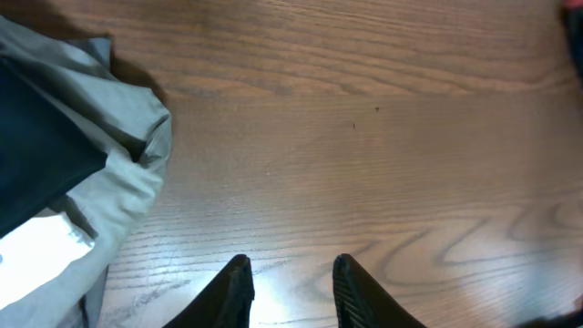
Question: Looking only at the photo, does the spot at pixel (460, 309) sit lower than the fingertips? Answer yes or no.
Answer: Yes

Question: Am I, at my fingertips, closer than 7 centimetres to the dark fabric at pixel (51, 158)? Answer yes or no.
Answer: No

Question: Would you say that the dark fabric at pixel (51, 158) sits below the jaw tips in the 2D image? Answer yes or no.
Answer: No

